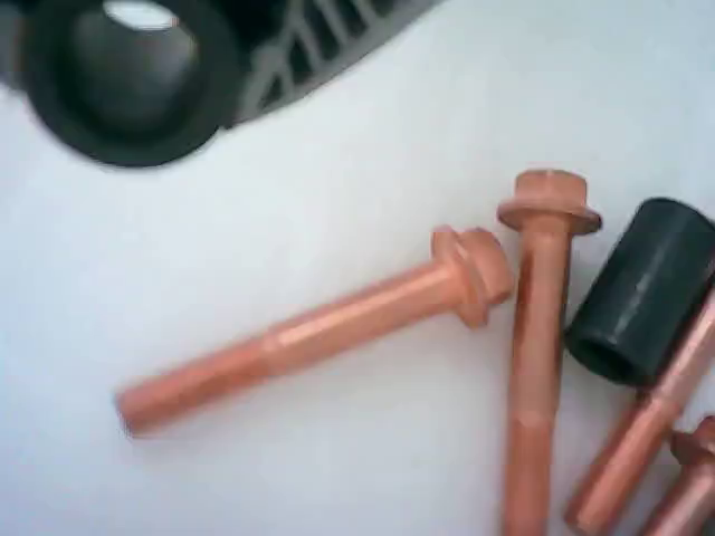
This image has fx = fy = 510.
How far away from the viewer does pixel <94, 264> sit, in cm? No need to be exact. Digits only.
23
Give me the depth of pixel <97, 267>. (in cm) No need to be exact. Digits only.
23
Estimate depth: pixel <583, 152>. (in cm) No need to be exact. Digits only.
22
What is the Euclidean distance between pixel <94, 264> and pixel <583, 152>, in cm? No need to be exact. Digits only.
22
